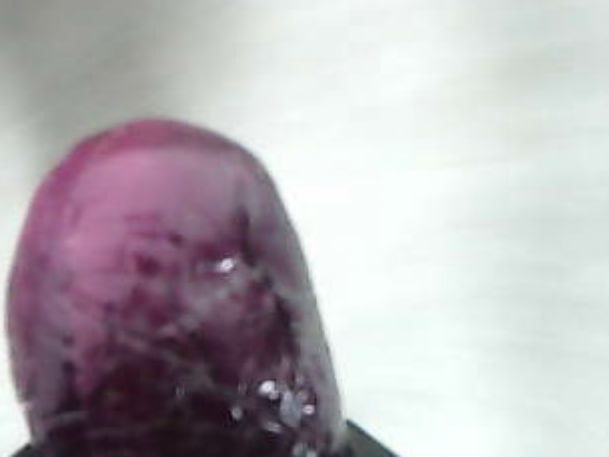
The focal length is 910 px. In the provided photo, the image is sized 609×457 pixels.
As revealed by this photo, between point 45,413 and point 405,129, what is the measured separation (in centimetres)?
18.4

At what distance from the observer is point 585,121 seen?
29.2 cm

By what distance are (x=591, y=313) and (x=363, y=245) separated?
88 millimetres

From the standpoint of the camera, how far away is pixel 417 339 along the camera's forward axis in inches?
10.73

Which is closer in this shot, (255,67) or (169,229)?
(169,229)

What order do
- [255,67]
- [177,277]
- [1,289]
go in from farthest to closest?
[255,67] > [1,289] > [177,277]

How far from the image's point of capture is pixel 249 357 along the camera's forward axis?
94mm

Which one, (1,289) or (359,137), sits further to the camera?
(359,137)

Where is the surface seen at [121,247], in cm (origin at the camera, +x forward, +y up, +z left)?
(8.9, -0.2, 1.8)

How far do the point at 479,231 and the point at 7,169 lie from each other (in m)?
0.14

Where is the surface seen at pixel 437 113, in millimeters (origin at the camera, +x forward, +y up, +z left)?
(268, 33, -38)

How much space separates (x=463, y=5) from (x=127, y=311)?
19.9 cm

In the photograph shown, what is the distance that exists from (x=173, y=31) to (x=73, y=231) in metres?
0.15

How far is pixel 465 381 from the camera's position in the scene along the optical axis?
0.925ft

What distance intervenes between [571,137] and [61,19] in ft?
0.52

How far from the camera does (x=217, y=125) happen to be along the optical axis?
0.24 meters

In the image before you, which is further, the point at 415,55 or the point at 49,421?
the point at 415,55

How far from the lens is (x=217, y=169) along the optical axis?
95 mm

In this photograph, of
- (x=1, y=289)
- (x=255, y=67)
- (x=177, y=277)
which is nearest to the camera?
(x=177, y=277)

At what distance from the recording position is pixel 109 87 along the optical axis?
0.23m

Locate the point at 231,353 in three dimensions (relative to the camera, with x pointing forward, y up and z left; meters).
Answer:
(0.093, -0.013, 0.007)

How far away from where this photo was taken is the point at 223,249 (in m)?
0.09

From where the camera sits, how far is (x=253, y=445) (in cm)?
9.6
